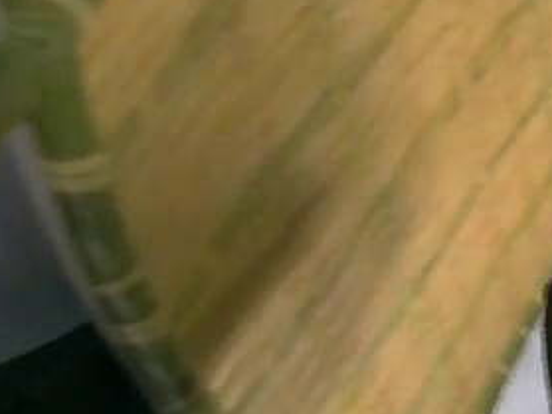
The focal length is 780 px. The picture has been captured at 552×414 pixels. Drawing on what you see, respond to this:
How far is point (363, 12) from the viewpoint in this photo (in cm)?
15.5

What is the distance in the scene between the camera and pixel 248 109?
0.142 metres

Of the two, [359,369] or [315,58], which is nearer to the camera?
[315,58]

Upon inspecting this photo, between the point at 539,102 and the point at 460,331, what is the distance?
0.073m

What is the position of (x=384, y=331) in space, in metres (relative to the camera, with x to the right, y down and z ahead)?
(0.028, 0.032, 0.198)

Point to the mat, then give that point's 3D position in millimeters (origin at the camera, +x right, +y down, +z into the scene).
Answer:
[349, 115], at (16, -19, 162)

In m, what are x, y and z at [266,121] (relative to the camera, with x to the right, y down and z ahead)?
(-0.001, -0.016, 0.145)

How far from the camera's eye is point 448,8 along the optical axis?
0.175 m

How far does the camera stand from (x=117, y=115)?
0.402ft

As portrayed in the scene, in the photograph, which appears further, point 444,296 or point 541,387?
point 541,387

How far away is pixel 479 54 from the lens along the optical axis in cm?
19.1

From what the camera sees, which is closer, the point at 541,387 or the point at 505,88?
the point at 505,88

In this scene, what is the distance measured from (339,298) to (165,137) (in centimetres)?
6.7

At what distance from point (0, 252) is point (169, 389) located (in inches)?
1.48

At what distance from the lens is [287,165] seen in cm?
15.4

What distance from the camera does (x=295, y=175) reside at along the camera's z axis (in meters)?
0.156

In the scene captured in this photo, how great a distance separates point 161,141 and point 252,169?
2.2 centimetres

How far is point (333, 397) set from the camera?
18.7 centimetres
